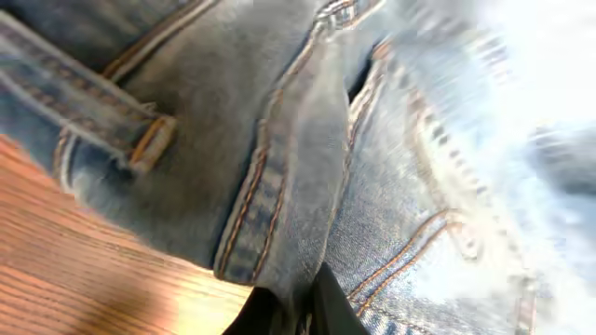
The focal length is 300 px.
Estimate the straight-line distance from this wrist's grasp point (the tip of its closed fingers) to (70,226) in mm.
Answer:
189

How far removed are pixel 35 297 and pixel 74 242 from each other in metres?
0.05

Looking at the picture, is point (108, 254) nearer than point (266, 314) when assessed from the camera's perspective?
No

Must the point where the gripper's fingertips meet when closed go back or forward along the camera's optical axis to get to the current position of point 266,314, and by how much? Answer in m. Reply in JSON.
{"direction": "back", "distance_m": 0.031}

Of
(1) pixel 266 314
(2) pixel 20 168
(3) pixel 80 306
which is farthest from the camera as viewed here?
(3) pixel 80 306

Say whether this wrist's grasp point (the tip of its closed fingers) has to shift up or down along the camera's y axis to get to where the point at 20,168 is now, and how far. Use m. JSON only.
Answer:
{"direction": "up", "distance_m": 0.034}

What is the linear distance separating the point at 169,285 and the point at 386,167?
183 millimetres

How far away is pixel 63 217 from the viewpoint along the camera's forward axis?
0.20 metres

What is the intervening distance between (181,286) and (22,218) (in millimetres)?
112

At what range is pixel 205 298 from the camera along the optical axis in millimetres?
229

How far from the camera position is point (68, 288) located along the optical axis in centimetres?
21.1

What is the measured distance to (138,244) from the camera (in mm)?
213

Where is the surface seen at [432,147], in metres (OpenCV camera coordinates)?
(0.098, -0.016, 0.223)

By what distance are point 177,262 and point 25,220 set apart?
101 millimetres

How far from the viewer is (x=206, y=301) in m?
0.23

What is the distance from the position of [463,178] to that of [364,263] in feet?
0.32

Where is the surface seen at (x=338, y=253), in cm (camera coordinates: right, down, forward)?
(2.8, 6.2, 22.0)

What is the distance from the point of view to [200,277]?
0.740 feet

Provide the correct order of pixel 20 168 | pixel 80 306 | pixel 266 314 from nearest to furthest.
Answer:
1. pixel 266 314
2. pixel 20 168
3. pixel 80 306

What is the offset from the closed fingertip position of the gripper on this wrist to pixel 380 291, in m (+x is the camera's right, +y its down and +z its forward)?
(0.060, 0.056, 0.125)

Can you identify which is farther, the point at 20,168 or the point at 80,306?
the point at 80,306

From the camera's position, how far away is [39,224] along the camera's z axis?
0.20m

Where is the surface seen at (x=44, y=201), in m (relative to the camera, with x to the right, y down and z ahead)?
(-0.169, 0.022, 0.198)

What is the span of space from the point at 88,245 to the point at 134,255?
0.03 metres

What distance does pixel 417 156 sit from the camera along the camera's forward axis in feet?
0.73

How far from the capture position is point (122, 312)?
0.723 feet

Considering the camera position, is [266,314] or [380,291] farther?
[380,291]
